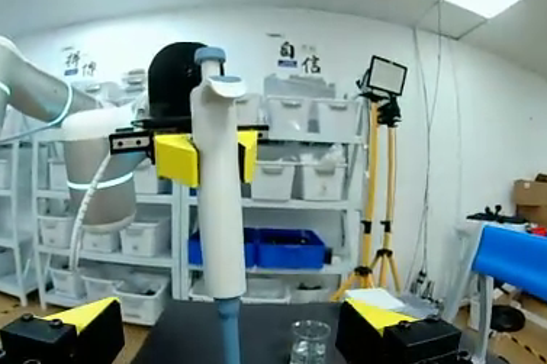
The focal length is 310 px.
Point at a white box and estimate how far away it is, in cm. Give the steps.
Pixel: (273, 183)
Edges: (272, 198), (274, 161)
Apparent size = √((274 - 272)² + (198 - 161)²) = 37 px
Physical size ≈ 22.6 cm
Distance from the camera = focal length · physical size / apparent size = 310 · 22.6 / 37 = 189.4 cm
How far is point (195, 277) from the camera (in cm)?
214.8
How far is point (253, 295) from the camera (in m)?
2.078
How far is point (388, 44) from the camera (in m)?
2.297
